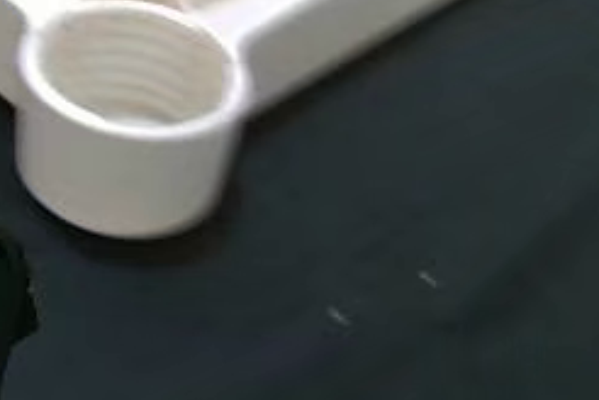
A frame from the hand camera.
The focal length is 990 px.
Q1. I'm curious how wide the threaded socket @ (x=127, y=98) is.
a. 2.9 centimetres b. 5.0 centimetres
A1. b

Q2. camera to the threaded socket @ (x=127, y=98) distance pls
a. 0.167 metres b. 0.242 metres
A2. b

